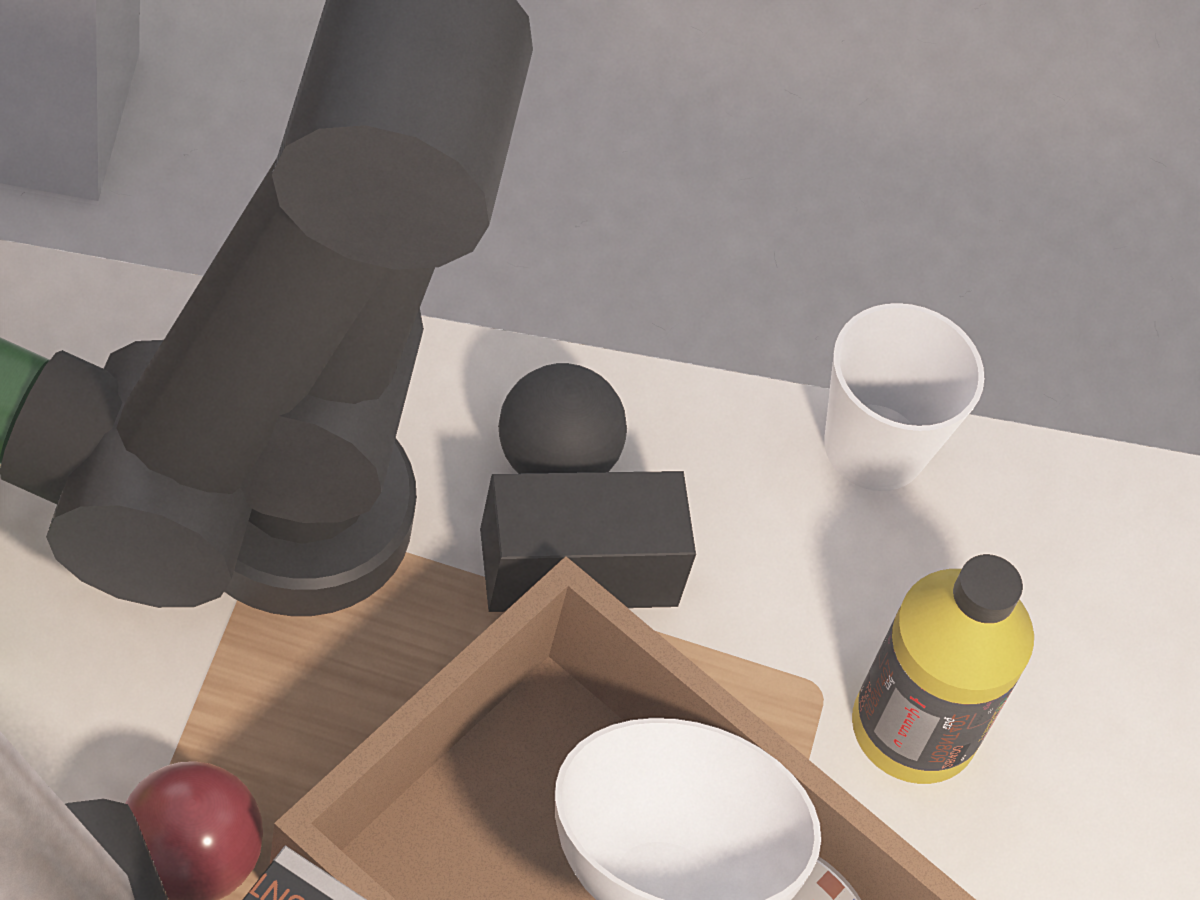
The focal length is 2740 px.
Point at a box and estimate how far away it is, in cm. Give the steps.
Position in the image: (591, 531)
Opposite edges: (482, 543), (693, 538)
Size in pixels = sqrt((693 - 482)**2 + (543 - 538)**2) = 211 px
Real size ~ 10.7 cm
Distance = focal length * real size / size in pixels = 2740 * 10.7 / 211 = 138.9 cm
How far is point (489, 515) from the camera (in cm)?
138.3
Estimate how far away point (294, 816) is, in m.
1.235
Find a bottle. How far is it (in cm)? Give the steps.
Position in the image: (944, 671)
Opposite edges: (886, 636), (1007, 697)
Size in pixels = sqrt((1007 - 886)**2 + (697 - 636)**2) = 136 px
Real size ~ 6.4 cm
Distance = focal length * real size / size in pixels = 2740 * 6.4 / 136 = 128.9 cm
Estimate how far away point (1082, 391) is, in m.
2.721
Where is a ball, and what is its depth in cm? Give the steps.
Position in the image: (562, 422)
Opposite edges: (499, 419), (625, 417)
Size in pixels = sqrt((625 - 499)**2 + (419 - 417)**2) = 126 px
Real size ~ 6.5 cm
Distance = focal length * real size / size in pixels = 2740 * 6.5 / 126 = 141.3 cm
